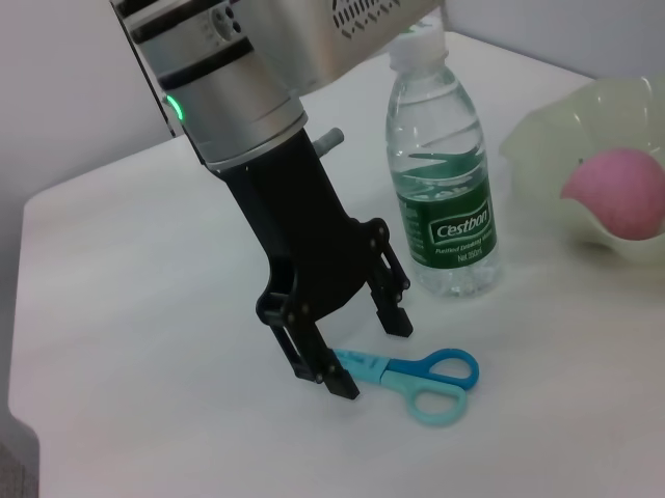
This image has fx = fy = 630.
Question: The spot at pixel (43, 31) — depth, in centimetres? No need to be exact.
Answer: 71

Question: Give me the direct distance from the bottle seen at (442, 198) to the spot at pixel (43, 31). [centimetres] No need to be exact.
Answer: 55

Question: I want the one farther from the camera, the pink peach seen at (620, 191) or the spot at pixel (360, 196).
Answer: spot at pixel (360, 196)

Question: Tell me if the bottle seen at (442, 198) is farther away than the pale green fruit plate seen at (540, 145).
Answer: No

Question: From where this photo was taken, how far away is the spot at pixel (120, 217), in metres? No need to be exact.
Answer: 0.66

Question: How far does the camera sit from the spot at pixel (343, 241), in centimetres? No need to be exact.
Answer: 31

